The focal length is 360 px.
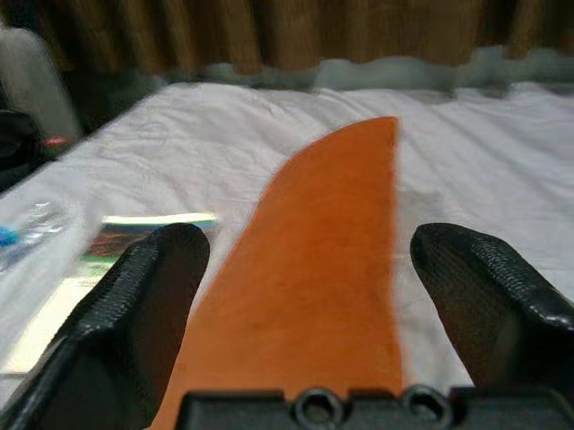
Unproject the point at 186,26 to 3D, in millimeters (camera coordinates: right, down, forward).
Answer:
(-266, -488, 948)

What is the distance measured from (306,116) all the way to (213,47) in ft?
1.26

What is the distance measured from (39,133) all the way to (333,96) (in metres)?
0.73

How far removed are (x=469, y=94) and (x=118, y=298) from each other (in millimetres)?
991

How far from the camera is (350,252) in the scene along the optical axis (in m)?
0.28

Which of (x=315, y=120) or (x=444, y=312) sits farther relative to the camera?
(x=315, y=120)

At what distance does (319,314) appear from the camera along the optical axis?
238mm

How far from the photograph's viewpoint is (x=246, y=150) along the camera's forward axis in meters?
0.77

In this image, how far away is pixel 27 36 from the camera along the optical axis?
2.710 ft

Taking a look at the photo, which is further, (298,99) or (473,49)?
(298,99)

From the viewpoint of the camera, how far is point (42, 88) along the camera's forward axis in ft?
2.75

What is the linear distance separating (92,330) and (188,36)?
105.5 cm

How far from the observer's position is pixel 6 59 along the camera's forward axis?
81.5cm

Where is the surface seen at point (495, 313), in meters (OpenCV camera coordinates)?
(0.039, 0.019, 0.067)

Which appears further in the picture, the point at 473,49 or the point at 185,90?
the point at 185,90

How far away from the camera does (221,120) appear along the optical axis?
2.947 feet

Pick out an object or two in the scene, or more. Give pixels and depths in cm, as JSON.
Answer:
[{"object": "pillow", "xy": [315, 269], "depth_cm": 27.5}]

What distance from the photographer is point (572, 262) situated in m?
0.42
